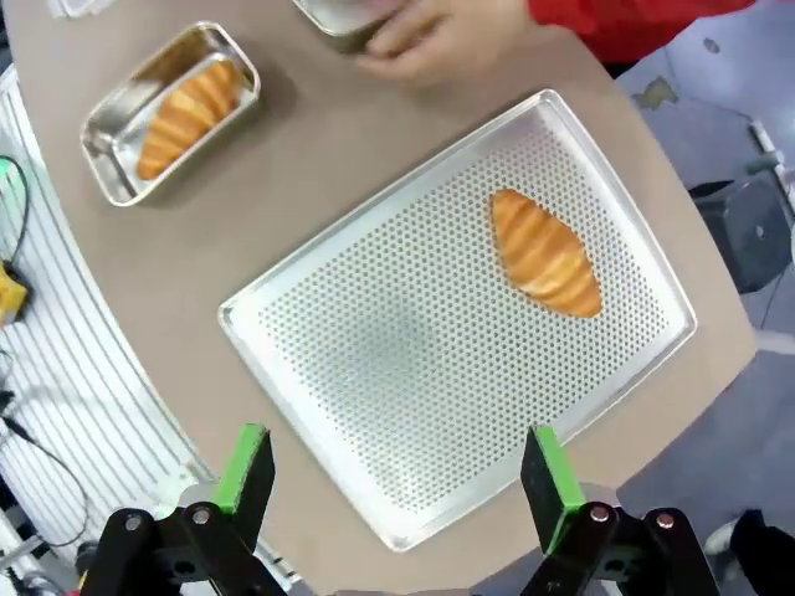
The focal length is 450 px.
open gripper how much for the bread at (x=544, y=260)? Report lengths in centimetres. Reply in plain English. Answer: The physical width of the bread at (x=544, y=260) comes out to 7.1 centimetres.
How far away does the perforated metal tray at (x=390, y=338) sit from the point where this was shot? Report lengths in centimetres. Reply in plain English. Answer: The distance from the camera to the perforated metal tray at (x=390, y=338) is 42.5 centimetres.
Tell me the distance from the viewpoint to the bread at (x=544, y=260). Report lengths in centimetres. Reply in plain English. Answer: The estimated depth of the bread at (x=544, y=260) from the camera is 38.1 centimetres.
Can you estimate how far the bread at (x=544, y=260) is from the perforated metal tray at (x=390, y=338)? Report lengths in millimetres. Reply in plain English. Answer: distance from the perforated metal tray at (x=390, y=338) to the bread at (x=544, y=260) is roughly 159 millimetres
